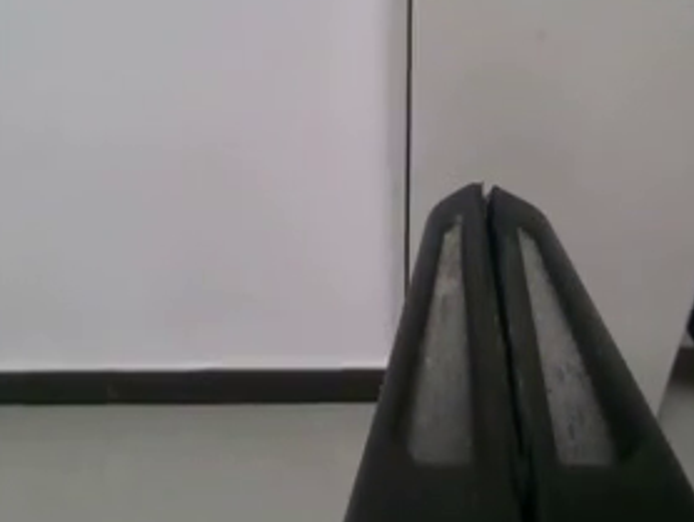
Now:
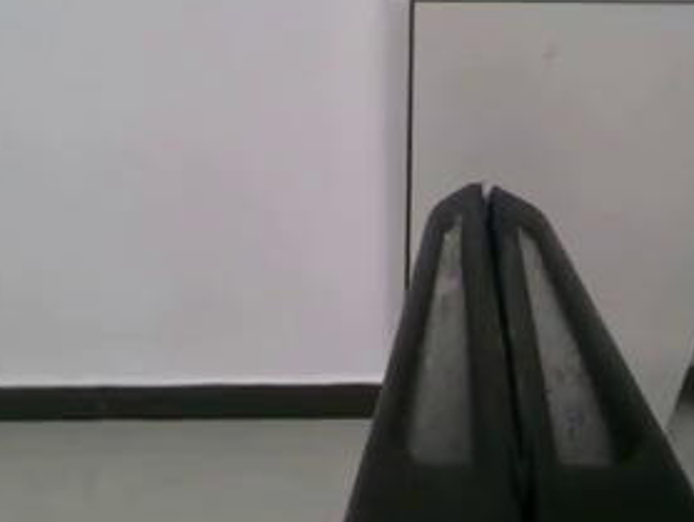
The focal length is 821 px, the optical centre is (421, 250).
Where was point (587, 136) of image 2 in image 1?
[580, 114]
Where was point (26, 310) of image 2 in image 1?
[37, 296]
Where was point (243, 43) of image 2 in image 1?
[249, 32]
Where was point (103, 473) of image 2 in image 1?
[112, 455]
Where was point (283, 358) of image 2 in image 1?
[288, 343]
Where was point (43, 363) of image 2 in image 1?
[53, 348]
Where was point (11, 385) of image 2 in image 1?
[22, 370]
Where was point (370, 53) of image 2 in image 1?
[373, 41]
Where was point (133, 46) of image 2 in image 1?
[142, 34]
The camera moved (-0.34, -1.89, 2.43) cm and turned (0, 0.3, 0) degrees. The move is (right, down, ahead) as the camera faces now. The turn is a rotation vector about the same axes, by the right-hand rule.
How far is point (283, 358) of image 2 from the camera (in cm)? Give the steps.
In image 1: (288, 343)
Lens distortion: small
Corrected for the turn = (288, 343) rotated by (0, -0.3, 0) degrees = (284, 343)
Parallax in y = 343 - 358 = -15 px
Pixels from centre = 343 - 250 = 93 px
Depth = (focal length · move down - pixels from centre · move ahead) / parallax = (821 · (-1.89) - 93 · 2.43) / (-15) = (-1551.69 - 225.99) / (-15) = -1777.68 / (-15) = 118.5 cm
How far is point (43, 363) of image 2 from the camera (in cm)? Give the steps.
In image 1: (53, 348)
Lens distortion: small
Corrected for the turn = (53, 348) rotated by (0, -0.3, 0) degrees = (48, 348)
Parallax in y = 348 - 363 = -15 px
Pixels from centre = 348 - 250 = 98 px
Depth = (focal length · move down - pixels from centre · move ahead) / parallax = (821 · (-1.89) - 98 · 2.43) / (-15) = (-1551.69 - 238.14) / (-15) = -1789.83 / (-15) = 119.3 cm
